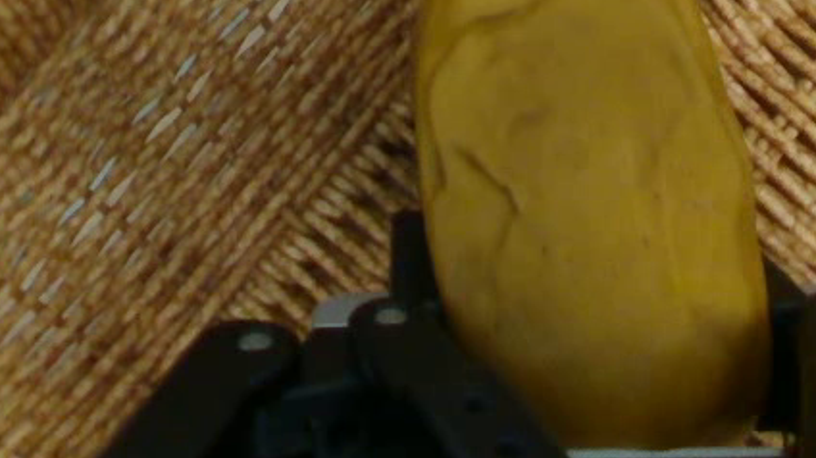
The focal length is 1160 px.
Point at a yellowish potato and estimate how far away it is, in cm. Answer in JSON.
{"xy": [587, 253], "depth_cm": 15.3}
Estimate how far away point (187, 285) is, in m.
0.215
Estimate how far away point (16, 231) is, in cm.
19.2
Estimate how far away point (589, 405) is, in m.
0.149
